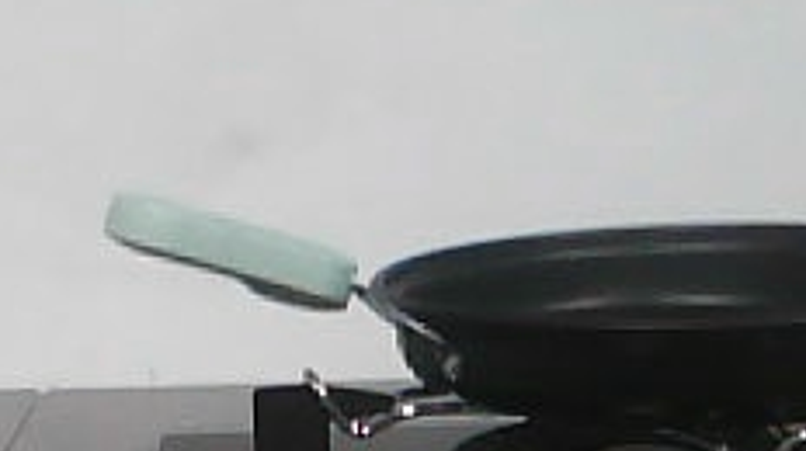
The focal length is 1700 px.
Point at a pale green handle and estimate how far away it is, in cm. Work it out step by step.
Pixel: (297, 272)
Endpoints: (109, 217), (353, 287)
Size in pixels = √((353 - 109)² + (287 - 217)²) = 254 px
Physical size ≈ 6.3 cm
Distance from the camera = focal length · physical size / size in pixels = 1700 · 6.3 / 254 = 42.2 cm
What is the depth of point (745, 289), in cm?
50.4
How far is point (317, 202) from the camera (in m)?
0.728
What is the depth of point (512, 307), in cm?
50.5
